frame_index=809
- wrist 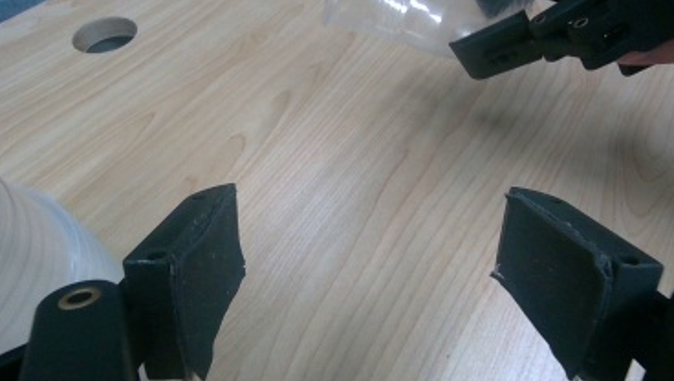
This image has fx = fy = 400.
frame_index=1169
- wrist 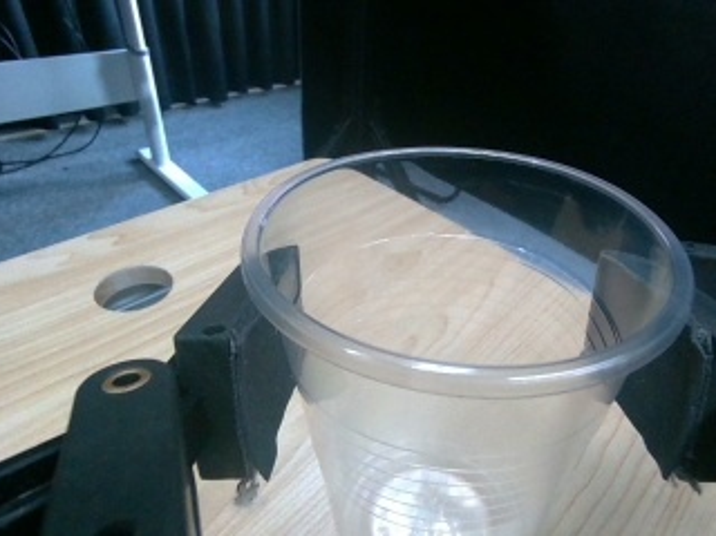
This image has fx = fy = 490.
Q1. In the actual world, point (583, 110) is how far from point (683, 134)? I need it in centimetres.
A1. 21.3

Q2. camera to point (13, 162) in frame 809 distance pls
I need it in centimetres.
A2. 24.2

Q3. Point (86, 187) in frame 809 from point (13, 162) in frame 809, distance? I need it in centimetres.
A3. 5.7

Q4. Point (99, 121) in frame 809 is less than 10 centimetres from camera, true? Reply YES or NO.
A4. NO

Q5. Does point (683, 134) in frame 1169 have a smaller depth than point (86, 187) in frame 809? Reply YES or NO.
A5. NO

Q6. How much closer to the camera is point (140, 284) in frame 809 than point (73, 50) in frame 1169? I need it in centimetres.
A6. 176.2

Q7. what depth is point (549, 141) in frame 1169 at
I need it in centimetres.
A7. 110.9

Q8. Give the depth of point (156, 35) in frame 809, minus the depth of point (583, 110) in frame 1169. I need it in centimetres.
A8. -70.9

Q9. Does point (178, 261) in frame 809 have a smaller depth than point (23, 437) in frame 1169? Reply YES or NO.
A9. YES

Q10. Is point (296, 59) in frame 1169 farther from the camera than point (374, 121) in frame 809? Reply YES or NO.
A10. YES

